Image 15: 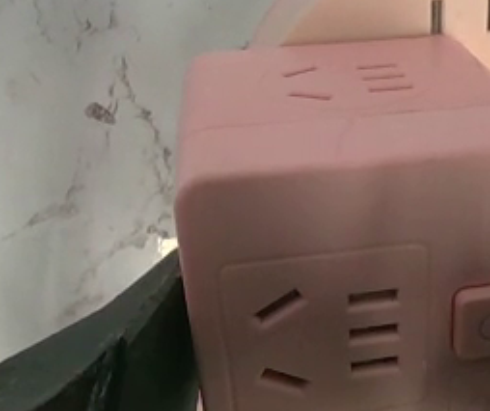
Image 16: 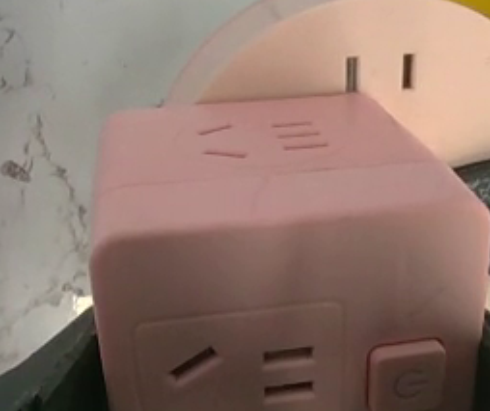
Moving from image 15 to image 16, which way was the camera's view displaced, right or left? right
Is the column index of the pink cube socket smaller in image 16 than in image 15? yes
